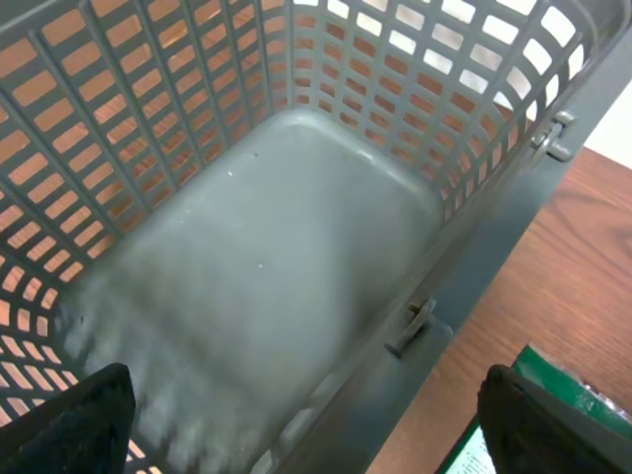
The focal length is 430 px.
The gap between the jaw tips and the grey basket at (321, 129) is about 17.1 inches.
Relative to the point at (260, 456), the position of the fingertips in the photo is higher.
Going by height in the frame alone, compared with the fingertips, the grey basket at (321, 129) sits higher.
